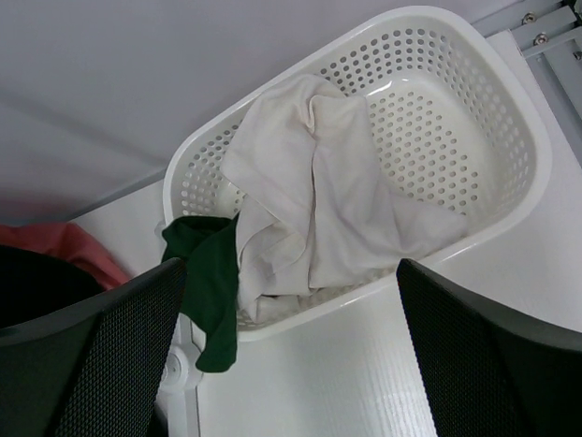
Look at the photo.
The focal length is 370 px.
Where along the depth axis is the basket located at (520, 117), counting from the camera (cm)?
Its depth is about 29.5 cm.
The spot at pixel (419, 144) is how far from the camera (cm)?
I'd say 39.7 cm.
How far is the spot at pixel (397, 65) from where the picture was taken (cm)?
It's 42.4 cm away.
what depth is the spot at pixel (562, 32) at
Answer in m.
It's roughly 0.397 m from the lens.
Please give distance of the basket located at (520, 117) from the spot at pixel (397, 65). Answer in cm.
Around 17.4 cm, point to point.
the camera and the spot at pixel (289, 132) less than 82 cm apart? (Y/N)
Y
